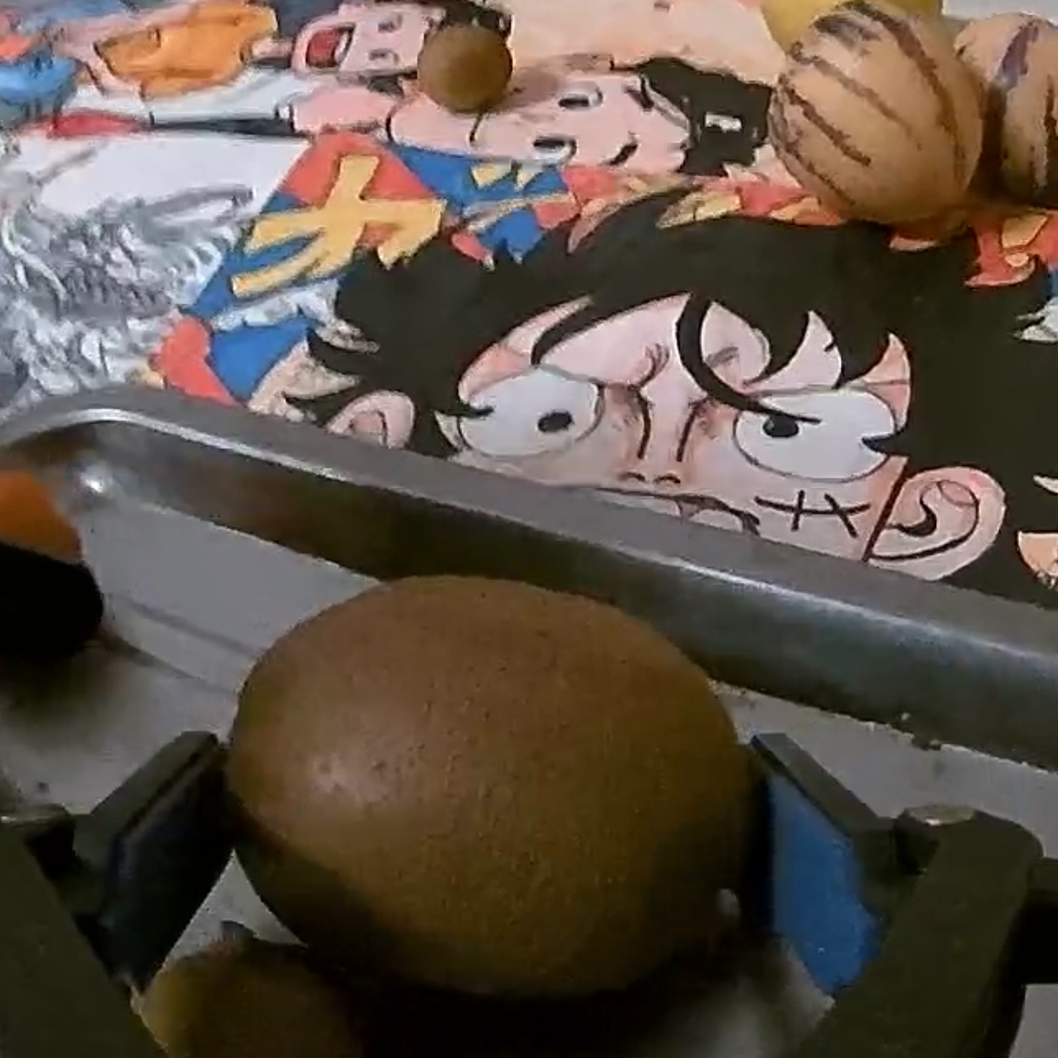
In the camera's view, should the gripper head left or right to get from the striped cream melon-like fruit seen at (x=876, y=105) to the brown fuzzy kiwi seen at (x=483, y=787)?

left

Which direction should the striped cream melon-like fruit seen at (x=876, y=105) be nudged, left or right, to bring it sideways toward the brown fuzzy kiwi in the picture?

left

A robot must reject the incorrect claim about distance to the camera. Which does it reject: the striped cream melon-like fruit seen at (x=876, y=105) is nearer or the brown fuzzy kiwi is nearer?

the striped cream melon-like fruit is nearer

After exchanging the positions of the brown fuzzy kiwi and the striped cream melon-like fruit seen at (x=876, y=105), would the camera see the striped cream melon-like fruit seen at (x=876, y=105) as the nearer of the two?

yes

Were the photo printed and hung upside down on a wall, which of the brown fuzzy kiwi or the striped cream melon-like fruit seen at (x=876, y=105) would be seen nearer the floor?

the striped cream melon-like fruit

